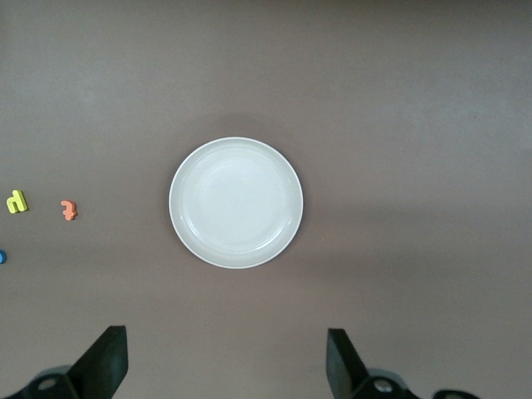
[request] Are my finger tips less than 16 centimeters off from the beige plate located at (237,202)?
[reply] No.
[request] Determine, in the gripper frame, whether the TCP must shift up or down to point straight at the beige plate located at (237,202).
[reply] Up.
